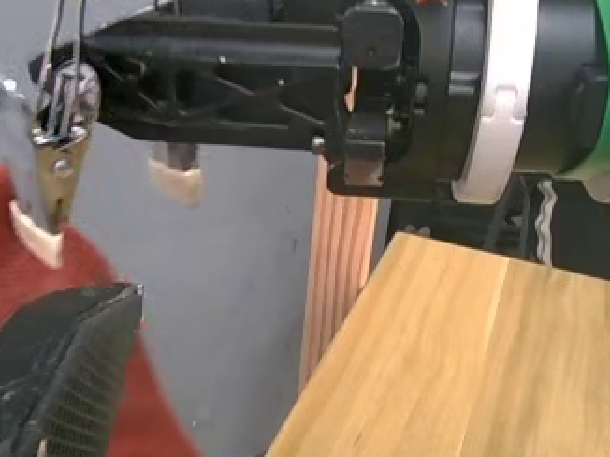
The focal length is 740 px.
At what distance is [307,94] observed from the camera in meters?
0.172

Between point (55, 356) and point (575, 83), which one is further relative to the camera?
point (575, 83)

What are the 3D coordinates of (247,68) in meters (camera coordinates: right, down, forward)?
(-0.013, -0.035, 0.170)

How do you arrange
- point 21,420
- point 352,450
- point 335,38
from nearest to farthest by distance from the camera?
point 21,420 < point 335,38 < point 352,450

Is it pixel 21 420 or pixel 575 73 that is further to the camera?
pixel 575 73

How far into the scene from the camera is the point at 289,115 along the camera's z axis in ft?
0.575

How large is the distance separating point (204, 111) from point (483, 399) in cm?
38.6

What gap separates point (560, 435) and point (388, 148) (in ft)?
1.215

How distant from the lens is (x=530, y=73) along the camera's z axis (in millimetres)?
170

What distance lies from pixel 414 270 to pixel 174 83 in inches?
19.31

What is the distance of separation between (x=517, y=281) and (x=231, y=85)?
0.532m

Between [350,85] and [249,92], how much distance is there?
0.90 inches

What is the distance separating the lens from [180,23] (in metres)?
0.173

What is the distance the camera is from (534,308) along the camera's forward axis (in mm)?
620

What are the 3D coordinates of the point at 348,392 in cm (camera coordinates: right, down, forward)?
(2.9, 10.8, 48.1)

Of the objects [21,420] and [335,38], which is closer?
[21,420]

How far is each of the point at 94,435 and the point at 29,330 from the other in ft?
0.048

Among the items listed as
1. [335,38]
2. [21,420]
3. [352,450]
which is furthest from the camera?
[352,450]

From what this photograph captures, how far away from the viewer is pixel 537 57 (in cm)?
17.3

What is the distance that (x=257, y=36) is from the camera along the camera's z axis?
0.559 feet

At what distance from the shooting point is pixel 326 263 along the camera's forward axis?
0.669m

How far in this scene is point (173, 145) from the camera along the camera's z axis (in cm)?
18.6

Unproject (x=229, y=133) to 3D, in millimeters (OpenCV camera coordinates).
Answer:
(-18, -22, 180)
